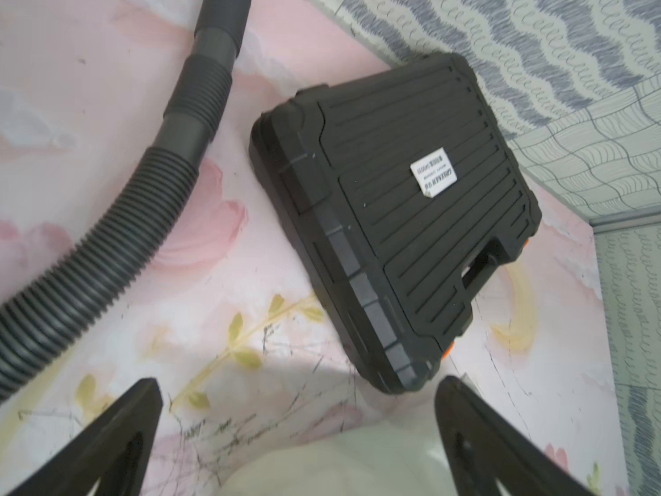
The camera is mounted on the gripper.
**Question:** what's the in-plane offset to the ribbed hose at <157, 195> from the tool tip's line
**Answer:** 10.6 cm to the left, 0.3 cm up

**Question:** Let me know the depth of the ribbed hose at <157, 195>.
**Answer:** 22.7 cm

